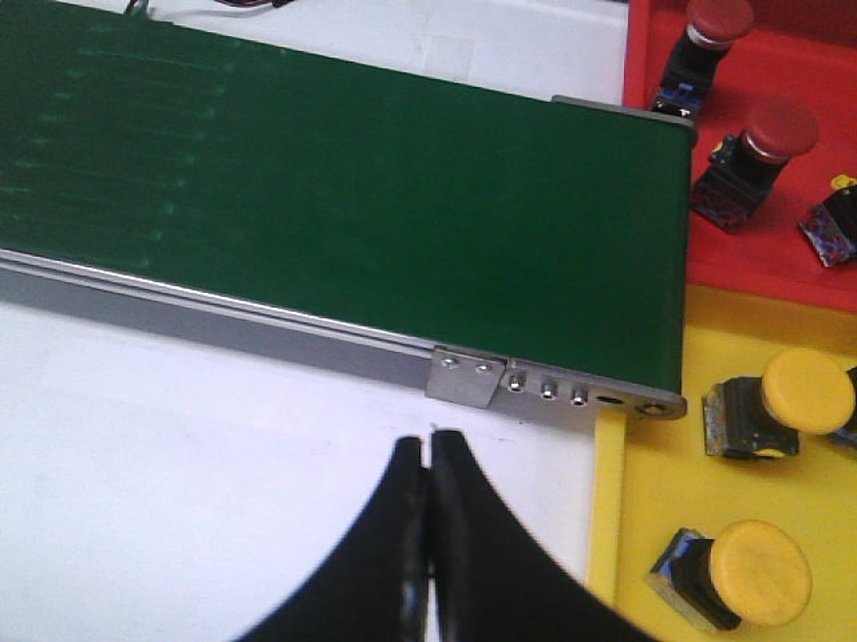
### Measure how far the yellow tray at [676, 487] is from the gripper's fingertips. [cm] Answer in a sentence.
The distance separating the yellow tray at [676, 487] from the fingertips is 26.3 cm.

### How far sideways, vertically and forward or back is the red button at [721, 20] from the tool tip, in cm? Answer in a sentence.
Your fingertips get to the red button at [721, 20] if you move the hand 16.3 cm to the right, 9.0 cm up and 31.3 cm forward.

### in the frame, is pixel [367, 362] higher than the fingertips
Yes.

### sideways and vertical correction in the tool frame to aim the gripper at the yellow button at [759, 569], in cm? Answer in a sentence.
In the gripper's frame, pointing the fingers straight at the yellow button at [759, 569] calls for a shift of 12.3 cm to the right and 11.1 cm down.

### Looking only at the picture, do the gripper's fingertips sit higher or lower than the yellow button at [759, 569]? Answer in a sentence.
In the picture, the gripper's fingertips appear higher than the yellow button at [759, 569].

